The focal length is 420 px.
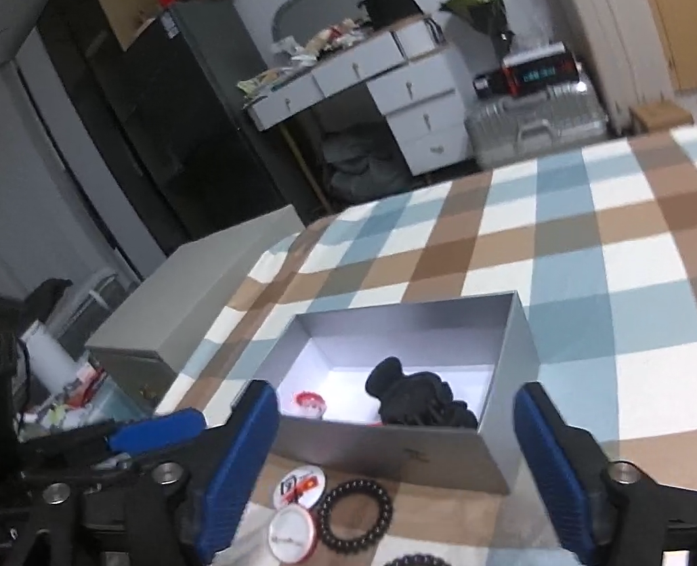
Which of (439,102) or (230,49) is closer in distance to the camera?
(439,102)

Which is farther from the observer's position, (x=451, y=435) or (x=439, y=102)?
(x=439, y=102)

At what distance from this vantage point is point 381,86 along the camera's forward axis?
5.103 feet

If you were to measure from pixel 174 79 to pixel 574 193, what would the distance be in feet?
6.83

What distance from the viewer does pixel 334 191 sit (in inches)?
81.68

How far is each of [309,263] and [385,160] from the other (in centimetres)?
146.4

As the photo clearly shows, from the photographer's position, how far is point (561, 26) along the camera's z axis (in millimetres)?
1454

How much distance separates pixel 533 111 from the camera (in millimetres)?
1166

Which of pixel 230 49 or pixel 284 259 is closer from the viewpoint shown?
pixel 284 259

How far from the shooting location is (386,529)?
0.676ft

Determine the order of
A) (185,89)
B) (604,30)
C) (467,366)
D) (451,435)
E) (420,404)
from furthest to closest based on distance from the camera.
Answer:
(185,89) > (604,30) > (467,366) > (420,404) > (451,435)

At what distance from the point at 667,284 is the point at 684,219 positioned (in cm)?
9.0

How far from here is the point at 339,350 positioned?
33.4 centimetres

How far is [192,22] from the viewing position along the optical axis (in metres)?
1.69

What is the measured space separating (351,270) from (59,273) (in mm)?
3344

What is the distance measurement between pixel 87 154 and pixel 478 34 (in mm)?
2678

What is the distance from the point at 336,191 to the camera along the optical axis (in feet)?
6.73

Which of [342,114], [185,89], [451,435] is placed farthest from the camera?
[342,114]

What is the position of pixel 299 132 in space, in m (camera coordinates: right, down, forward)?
(-0.262, -0.767, 2.039)

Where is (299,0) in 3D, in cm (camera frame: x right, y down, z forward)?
(-29.5, -143.2, 177.2)

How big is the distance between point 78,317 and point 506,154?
1.79 meters

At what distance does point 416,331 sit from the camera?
0.28 m

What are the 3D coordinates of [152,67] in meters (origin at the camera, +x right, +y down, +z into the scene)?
(-1.086, -1.132, 1.847)
